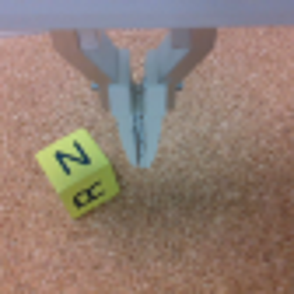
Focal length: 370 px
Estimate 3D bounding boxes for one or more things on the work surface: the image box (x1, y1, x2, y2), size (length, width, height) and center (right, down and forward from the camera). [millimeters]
- yellow letter cube: [35, 130, 119, 217]; [35, 34, 36]; [-41, 18, 230] mm

